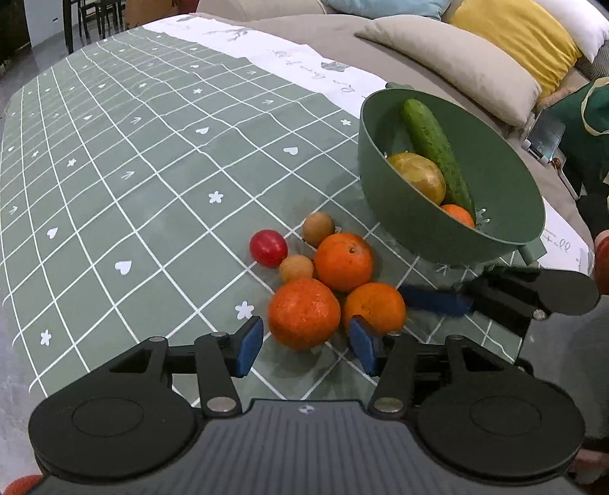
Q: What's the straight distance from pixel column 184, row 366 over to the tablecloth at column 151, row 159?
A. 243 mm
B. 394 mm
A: A
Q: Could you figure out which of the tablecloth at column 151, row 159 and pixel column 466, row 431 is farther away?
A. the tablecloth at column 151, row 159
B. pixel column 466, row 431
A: A
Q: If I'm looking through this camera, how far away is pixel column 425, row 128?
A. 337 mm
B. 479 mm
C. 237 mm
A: C
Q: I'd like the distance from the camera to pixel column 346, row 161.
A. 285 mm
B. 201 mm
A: A
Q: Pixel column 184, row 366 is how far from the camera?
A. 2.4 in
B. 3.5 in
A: B
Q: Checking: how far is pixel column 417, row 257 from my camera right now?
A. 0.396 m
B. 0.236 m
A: B
